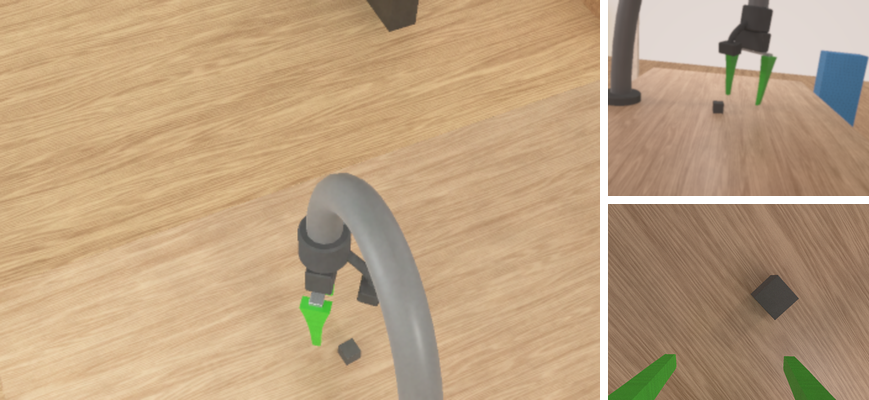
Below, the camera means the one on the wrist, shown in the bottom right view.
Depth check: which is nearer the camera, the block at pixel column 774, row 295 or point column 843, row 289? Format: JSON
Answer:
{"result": "block at pixel column 774, row 295"}
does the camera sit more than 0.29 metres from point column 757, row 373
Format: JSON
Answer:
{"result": false}
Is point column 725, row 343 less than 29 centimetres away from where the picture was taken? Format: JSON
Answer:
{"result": true}
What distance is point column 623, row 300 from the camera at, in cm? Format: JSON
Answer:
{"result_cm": 13.7}
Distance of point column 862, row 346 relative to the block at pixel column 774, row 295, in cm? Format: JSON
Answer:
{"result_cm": 10.6}
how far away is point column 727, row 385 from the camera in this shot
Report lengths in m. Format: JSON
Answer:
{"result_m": 0.152}
